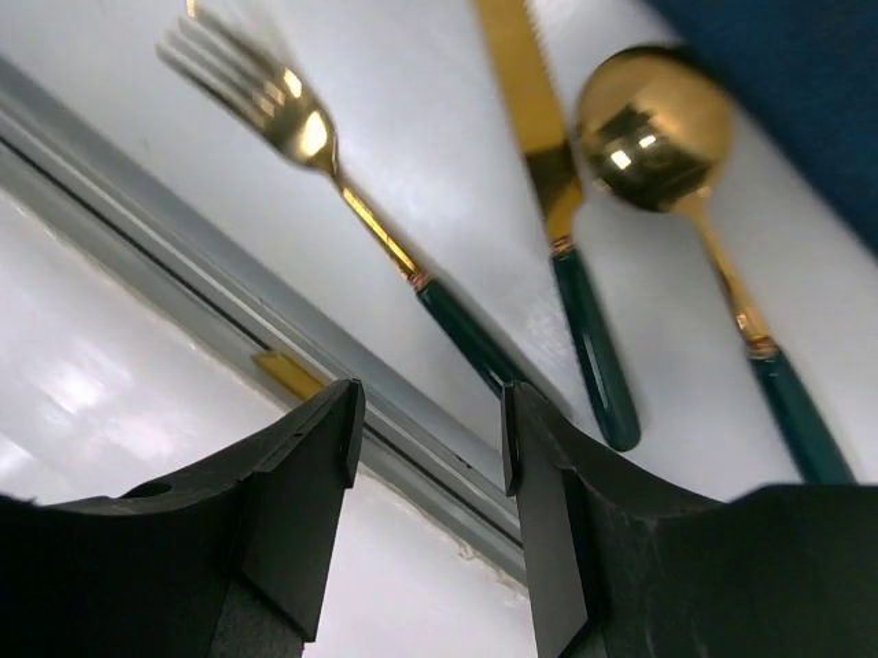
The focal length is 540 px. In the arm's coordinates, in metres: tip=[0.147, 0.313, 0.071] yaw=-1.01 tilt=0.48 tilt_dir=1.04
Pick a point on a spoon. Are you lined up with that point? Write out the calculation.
Spoon: at (653, 115)
Spot straight below the gripper: (472, 312)
Offset right in the image ≈ 0.053 m
Offset up in the image ≈ 0.069 m
Image right, in the arm's axes = (cos(yaw), sin(yaw)) = (cos(-1.01), sin(-1.01)) = (0.532, -0.847)
Image up, in the arm's axes = (-sin(yaw), cos(yaw)) = (0.847, 0.532)
Move = offset right × image right + offset up × image up = 0.053 × (0.532, -0.847) + 0.069 × (0.847, 0.532) = (0.087, -0.008) m
New position = tip + move = (0.147, 0.313) + (0.087, -0.008) = (0.234, 0.305) m
Length of the move = √(0.087² + (-0.008)²) = 0.087 m
Lined up (within 0.02 m)? 0.087 ≥ 0.02, so no
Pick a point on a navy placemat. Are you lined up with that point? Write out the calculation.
Navy placemat: at (797, 62)
Spot straight below the gripper: (472, 312)
Offset right in the image ≈ 0.088 m
Offset up in the image ≈ 0.083 m
Image right, in the arm's axes = (cos(yaw), sin(yaw)) = (cos(-1.01), sin(-1.01)) = (0.532, -0.847)
Image up, in the arm's axes = (-sin(yaw), cos(yaw)) = (0.847, 0.532)
Move = offset right × image right + offset up × image up = 0.088 × (0.532, -0.847) + 0.083 × (0.847, 0.532) = (0.117, -0.030) m
New position = tip + move = (0.147, 0.313) + (0.117, -0.030) = (0.264, 0.283) m
Length of the move = √(0.117² + (-0.030)²) = 0.121 m
Lined up (within 0.02 m)? 0.121 ≥ 0.02, so no
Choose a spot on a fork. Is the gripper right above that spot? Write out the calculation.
Fork: at (261, 89)
Spot straight below the gripper: (472, 312)
Offset right in the image ≈ -0.073 m
Offset up in the image ≈ 0.075 m
Image right, in the arm's axes = (cos(yaw), sin(yaw)) = (cos(-1.01), sin(-1.01)) = (0.532, -0.847)
Image up, in the arm's axes = (-sin(yaw), cos(yaw)) = (0.847, 0.532)
Move = offset right × image right + offset up × image up = -0.073 × (0.532, -0.847) + 0.075 × (0.847, 0.532) = (0.025, 0.102) m
New position = tip + move = (0.147, 0.313) + (0.025, 0.102) = (0.172, 0.415) m
Length of the move = √(0.025² + 0.102²) = 0.105 m
Lined up (within 0.02 m)? 0.105 ≥ 0.02, so no
